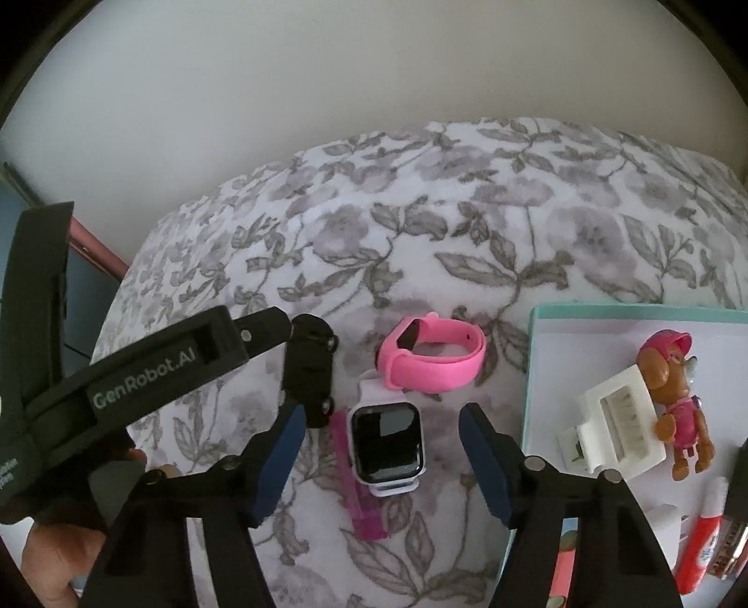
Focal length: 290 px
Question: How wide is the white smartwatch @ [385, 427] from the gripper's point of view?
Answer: 3.4 centimeters.

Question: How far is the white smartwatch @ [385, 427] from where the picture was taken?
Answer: 12.4 centimeters.

